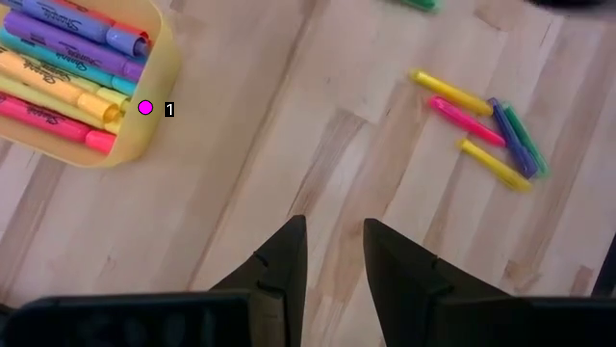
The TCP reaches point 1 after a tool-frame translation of 13.9 centimetres to the left, 2.4 centimetres up and 14.7 centimetres forward.
